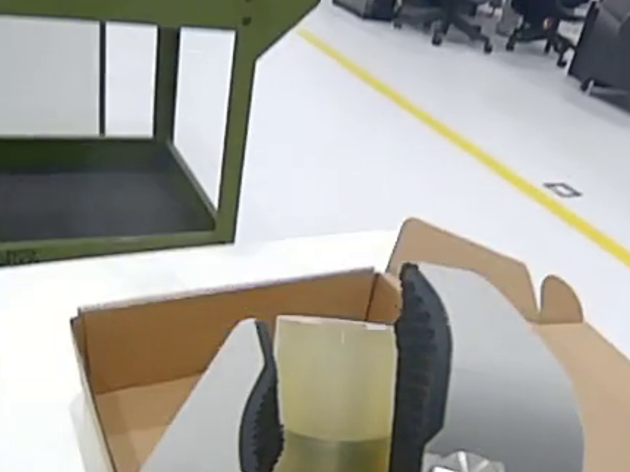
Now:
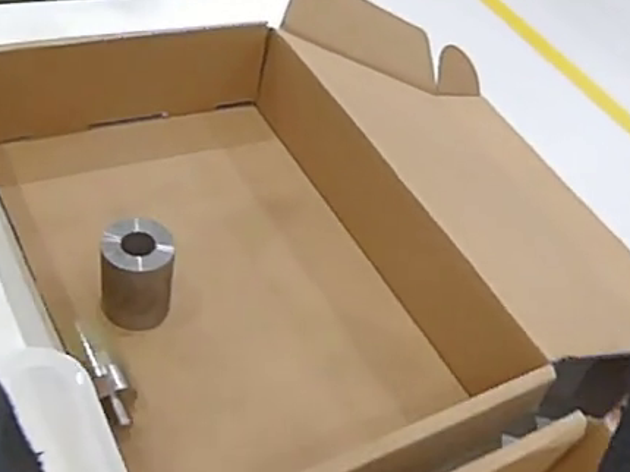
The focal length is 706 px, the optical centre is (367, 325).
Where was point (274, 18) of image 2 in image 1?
[380, 263]
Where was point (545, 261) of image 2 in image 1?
out of view
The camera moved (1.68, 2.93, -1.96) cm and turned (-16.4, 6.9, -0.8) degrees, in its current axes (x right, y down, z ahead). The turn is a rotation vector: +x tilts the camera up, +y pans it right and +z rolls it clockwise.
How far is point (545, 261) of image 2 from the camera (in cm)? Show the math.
In image 1: out of view, so can't triangulate
Depth ≈ 45.6 cm
